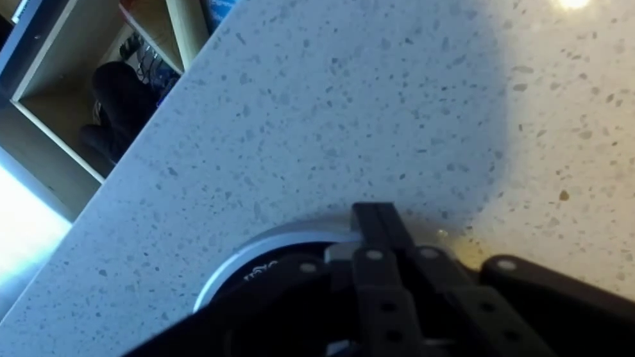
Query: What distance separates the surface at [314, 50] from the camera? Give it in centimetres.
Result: 21.2
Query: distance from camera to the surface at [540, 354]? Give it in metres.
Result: 0.084
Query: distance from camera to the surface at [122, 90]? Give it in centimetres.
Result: 87.4
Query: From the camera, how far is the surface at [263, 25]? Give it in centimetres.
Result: 21.2
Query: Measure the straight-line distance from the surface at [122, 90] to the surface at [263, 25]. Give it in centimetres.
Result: 75.4
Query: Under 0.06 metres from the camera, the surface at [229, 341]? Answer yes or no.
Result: No.
